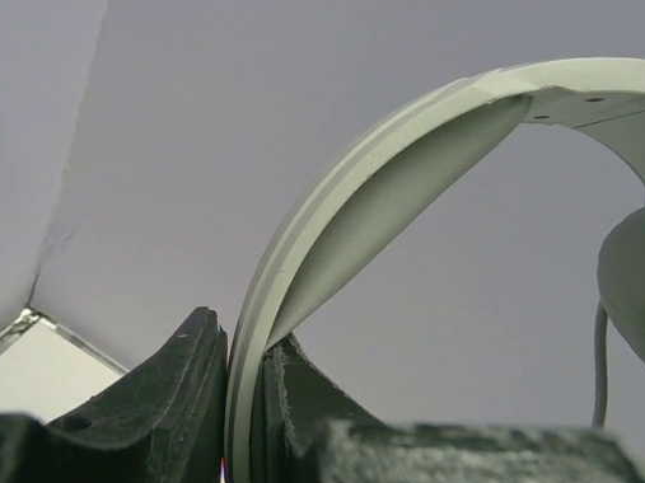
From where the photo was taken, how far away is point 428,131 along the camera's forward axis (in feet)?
0.397

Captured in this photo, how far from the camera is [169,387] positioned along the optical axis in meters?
0.088

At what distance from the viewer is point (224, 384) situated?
0.121m

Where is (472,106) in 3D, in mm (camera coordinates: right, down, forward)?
(32, -29, 123)

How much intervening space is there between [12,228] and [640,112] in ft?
1.944

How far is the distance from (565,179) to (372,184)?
375mm

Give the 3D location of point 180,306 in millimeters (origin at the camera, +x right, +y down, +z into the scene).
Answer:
(-173, 79, 651)

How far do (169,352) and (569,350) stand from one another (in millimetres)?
503

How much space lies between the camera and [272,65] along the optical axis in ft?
1.546

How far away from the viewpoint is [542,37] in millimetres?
413

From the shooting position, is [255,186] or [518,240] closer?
[518,240]

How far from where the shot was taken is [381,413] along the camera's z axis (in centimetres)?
63.4

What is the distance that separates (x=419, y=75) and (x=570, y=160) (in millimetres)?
132

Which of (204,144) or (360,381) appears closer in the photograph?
(204,144)

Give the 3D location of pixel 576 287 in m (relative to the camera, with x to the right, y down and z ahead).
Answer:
(0.216, 0.040, 0.495)

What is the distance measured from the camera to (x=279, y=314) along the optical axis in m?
0.117

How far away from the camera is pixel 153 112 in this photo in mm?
528

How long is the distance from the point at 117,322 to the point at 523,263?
49.3 cm

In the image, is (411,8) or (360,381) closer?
(411,8)

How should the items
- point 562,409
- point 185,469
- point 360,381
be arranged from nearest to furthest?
point 185,469 < point 562,409 < point 360,381

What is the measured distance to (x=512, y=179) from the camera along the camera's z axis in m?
0.464

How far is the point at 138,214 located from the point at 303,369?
54.1 centimetres

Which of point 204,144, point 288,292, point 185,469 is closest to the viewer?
point 185,469
